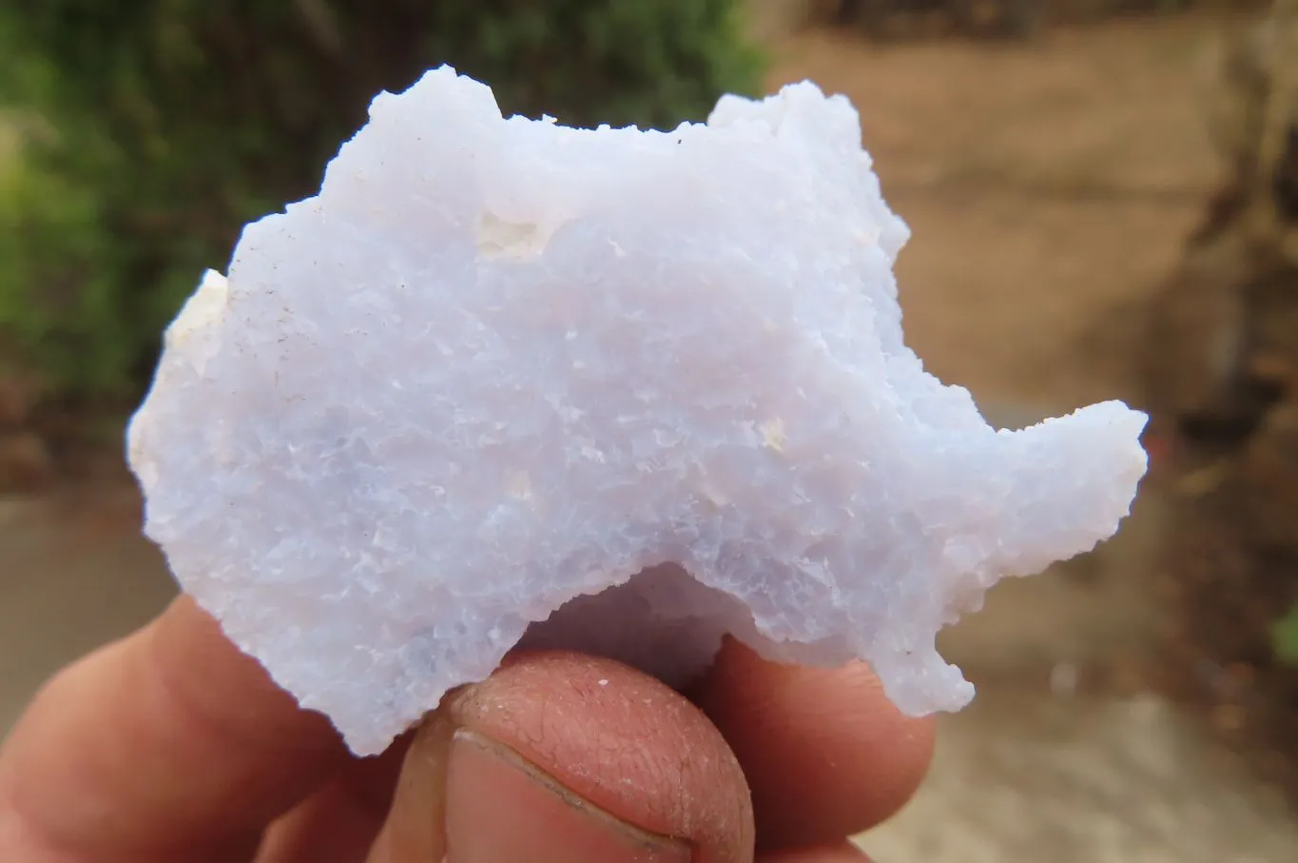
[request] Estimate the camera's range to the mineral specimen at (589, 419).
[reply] 92 mm from the camera.
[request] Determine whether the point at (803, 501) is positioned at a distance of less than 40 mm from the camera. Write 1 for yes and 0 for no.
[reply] 0
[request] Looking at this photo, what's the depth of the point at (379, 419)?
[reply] The depth is 92 mm.
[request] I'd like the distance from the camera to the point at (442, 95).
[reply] Approximately 92 mm.
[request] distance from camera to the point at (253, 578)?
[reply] Depth: 92 mm.
